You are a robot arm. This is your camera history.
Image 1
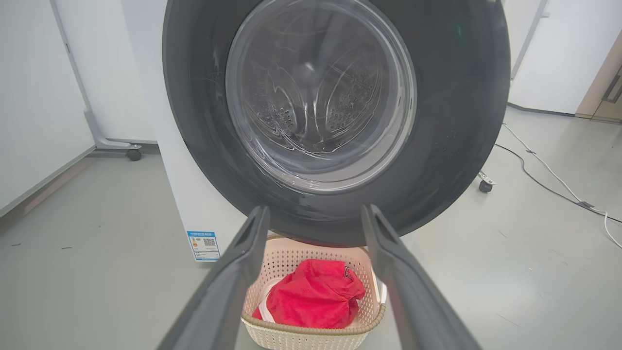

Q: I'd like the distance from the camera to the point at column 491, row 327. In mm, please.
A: That's 543 mm.
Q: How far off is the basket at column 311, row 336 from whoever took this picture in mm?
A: The basket at column 311, row 336 sits about 324 mm away.
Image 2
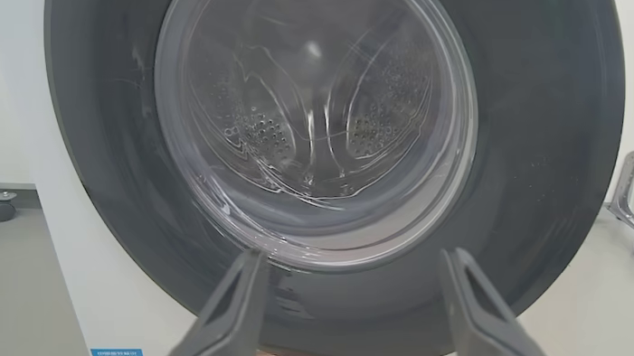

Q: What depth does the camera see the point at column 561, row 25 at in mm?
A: Somewhere near 268 mm.
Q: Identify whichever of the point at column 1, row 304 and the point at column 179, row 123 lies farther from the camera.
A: The point at column 1, row 304 is the more distant one.
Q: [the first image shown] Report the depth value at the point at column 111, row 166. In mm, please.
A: Somewhere near 903 mm.
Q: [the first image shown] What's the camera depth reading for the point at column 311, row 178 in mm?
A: Maybe 412 mm.
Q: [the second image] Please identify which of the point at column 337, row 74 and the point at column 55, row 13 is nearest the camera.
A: The point at column 55, row 13 is closer to the camera.
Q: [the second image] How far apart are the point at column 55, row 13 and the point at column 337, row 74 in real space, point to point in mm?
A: Around 214 mm.
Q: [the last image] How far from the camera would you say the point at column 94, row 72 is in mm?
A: That's 357 mm.
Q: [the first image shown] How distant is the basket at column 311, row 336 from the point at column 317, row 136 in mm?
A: Around 299 mm, point to point.
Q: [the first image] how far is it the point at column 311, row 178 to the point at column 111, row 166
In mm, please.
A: The distance is about 922 mm.
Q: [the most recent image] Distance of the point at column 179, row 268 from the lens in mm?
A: Roughly 419 mm from the viewpoint.
